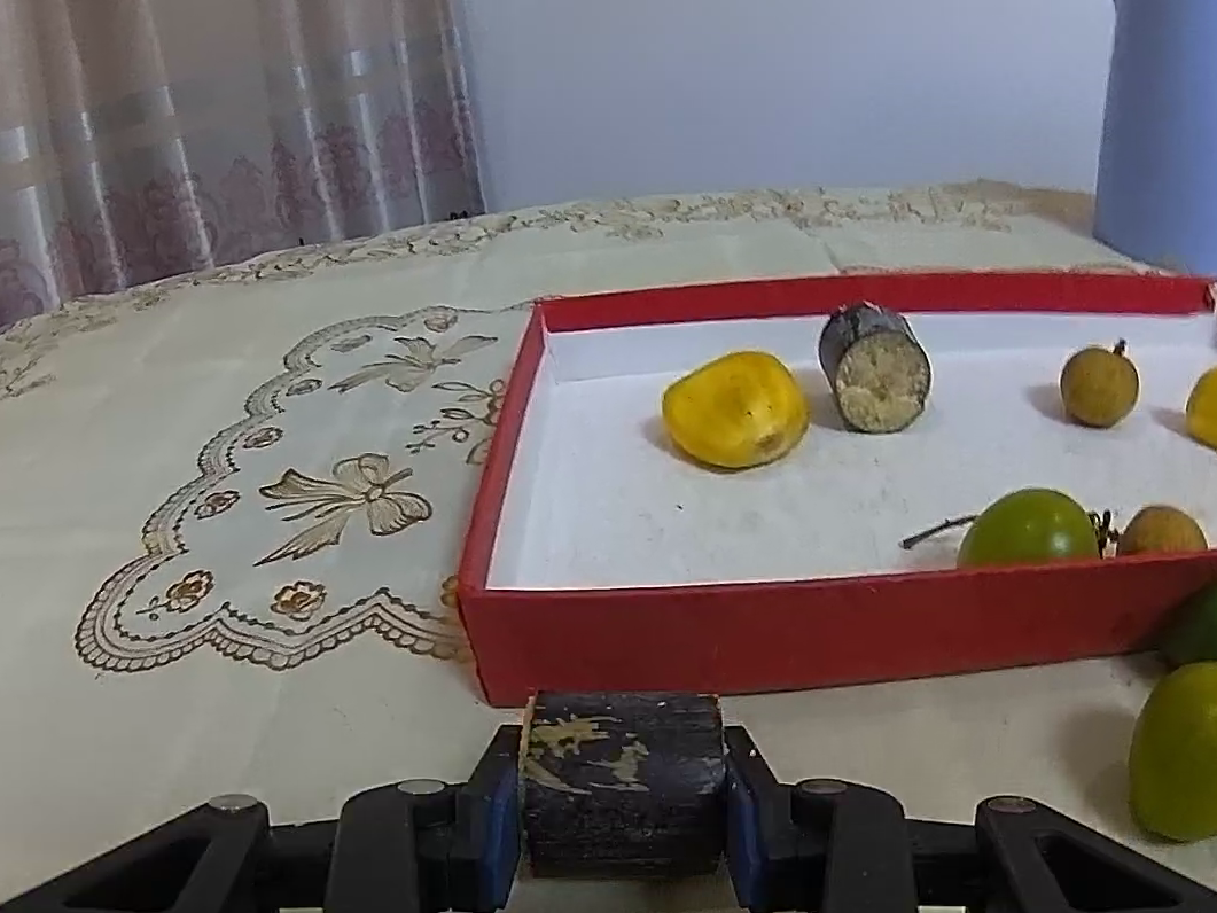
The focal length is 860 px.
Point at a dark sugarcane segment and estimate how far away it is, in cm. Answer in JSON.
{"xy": [873, 365], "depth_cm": 27.0}
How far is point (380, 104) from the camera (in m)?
1.148
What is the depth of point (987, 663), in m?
0.184
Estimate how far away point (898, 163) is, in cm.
109.9
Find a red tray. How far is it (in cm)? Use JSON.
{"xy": [810, 608], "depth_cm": 17.3}
